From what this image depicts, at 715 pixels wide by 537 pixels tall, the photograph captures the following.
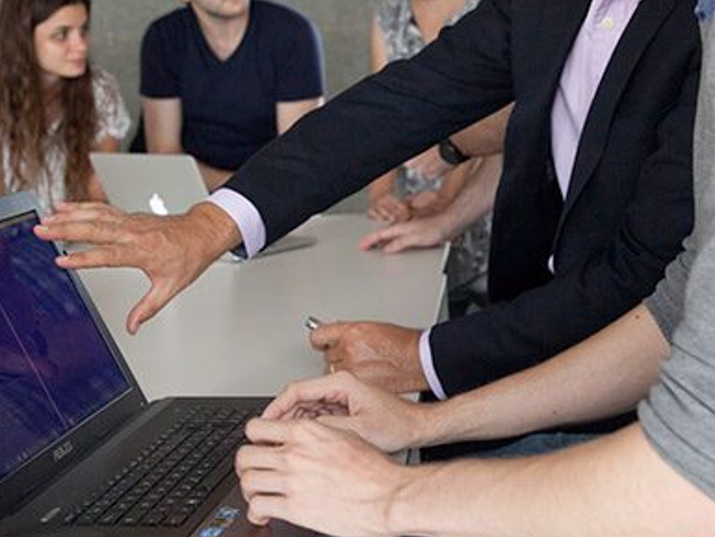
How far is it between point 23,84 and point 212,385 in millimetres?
2306

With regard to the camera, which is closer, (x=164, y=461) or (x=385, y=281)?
(x=164, y=461)

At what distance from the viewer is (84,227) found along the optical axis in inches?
51.8

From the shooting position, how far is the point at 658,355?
4.18ft

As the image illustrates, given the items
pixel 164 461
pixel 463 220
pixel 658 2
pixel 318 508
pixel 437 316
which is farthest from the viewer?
pixel 463 220

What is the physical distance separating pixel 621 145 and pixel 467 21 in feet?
1.33

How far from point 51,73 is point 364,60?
1.41 m

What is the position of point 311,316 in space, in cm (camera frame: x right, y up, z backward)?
(-8, -8, -193)

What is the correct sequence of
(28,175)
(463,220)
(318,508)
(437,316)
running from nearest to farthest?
(318,508) < (437,316) < (463,220) < (28,175)

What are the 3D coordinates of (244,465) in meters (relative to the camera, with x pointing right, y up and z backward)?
(-0.10, -0.18, -1.04)

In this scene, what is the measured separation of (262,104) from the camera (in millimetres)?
4092

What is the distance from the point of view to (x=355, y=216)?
10.1 ft

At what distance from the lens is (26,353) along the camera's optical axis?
1255 millimetres

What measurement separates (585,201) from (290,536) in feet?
2.53

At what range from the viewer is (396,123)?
5.93ft

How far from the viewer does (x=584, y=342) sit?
52.2 inches

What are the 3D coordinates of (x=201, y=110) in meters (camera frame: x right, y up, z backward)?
(-0.55, 0.56, -4.11)

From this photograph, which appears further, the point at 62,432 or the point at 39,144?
the point at 39,144

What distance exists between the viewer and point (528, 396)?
1.31 m

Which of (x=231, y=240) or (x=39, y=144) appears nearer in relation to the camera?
(x=231, y=240)

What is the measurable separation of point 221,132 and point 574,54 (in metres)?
2.53

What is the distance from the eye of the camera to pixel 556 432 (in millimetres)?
1681

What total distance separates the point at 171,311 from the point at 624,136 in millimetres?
900
